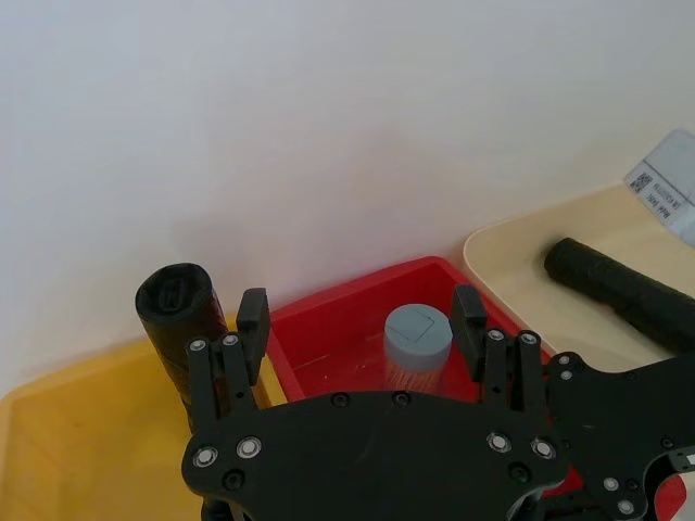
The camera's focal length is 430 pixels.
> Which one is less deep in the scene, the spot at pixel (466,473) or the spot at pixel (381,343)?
Looks like the spot at pixel (466,473).
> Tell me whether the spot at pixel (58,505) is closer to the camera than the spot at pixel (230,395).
No.
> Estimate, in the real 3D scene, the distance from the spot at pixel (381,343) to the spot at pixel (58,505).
27.8 centimeters
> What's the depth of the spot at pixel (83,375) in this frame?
30.9 centimeters.
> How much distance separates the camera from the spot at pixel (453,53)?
Its depth is about 30.3 centimeters.
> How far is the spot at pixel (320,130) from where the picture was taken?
Maybe 28.6 centimeters.
